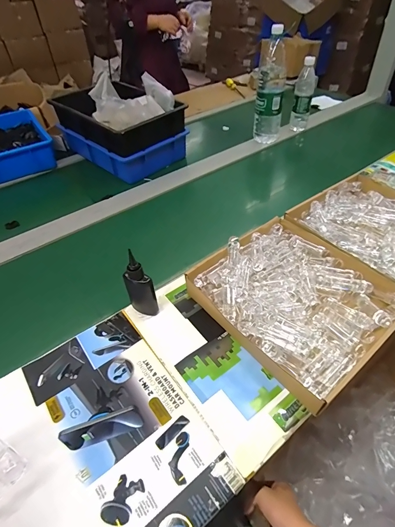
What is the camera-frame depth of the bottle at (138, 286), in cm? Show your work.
Edge pixels: (128, 248), (151, 316)
True size across the line of sight ≈ 12.3 cm
Size in pixels = √((151 - 128)² + (316 - 248)²) = 72 px
Focal length ≈ 300 px
Depth = focal length × true size / size in pixels = 300 × 12.3 / 72 = 51.2 cm
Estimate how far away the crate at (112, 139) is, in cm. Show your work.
Edge pixels: (55, 97), (171, 137)
True size across the line of sight ≈ 38.8 cm
Size in pixels = √((171 - 55)² + (137 - 97)²) = 123 px
Depth = focal length × true size / size in pixels = 300 × 38.8 / 123 = 94.6 cm
